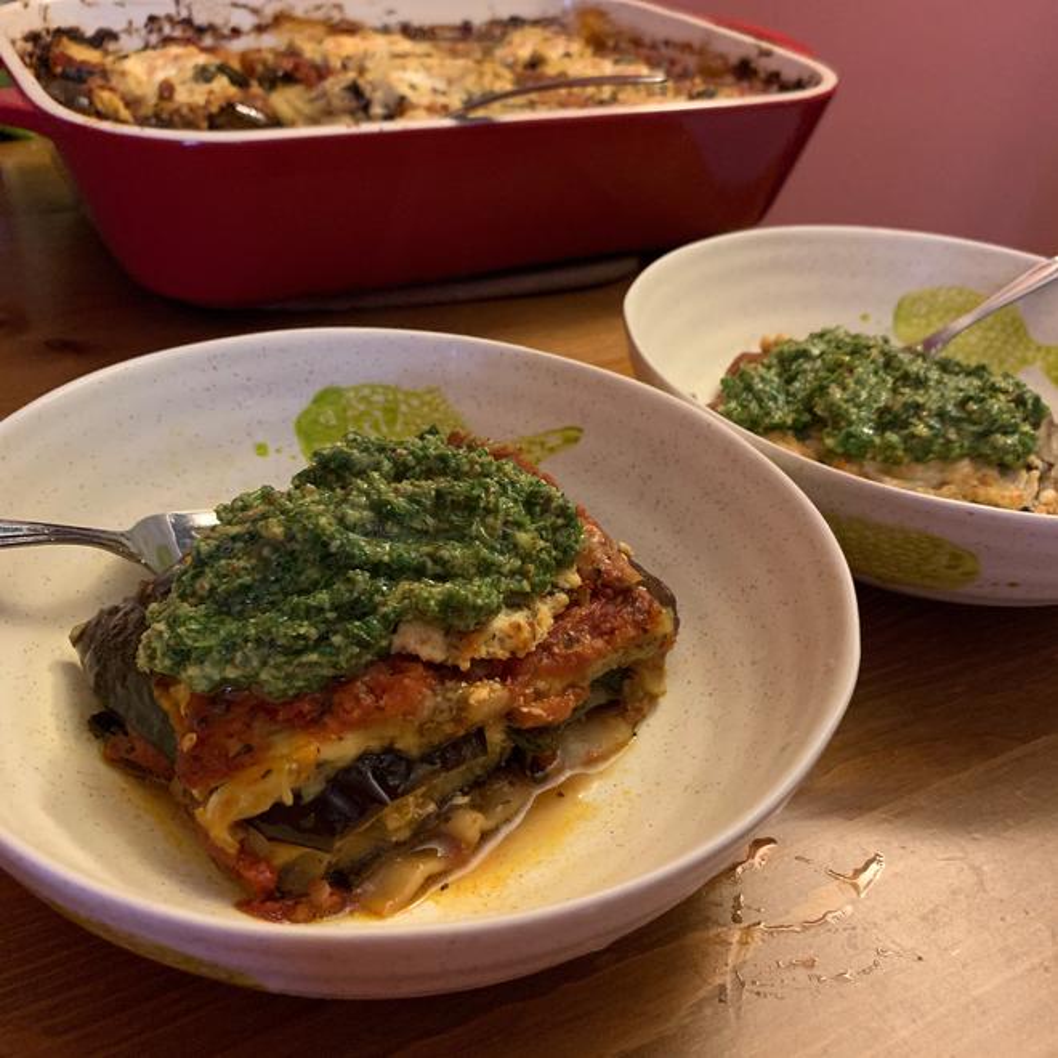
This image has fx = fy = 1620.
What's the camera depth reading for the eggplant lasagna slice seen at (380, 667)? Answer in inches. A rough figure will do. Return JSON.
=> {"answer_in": 12}
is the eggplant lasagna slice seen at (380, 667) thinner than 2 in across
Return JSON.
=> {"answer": false}
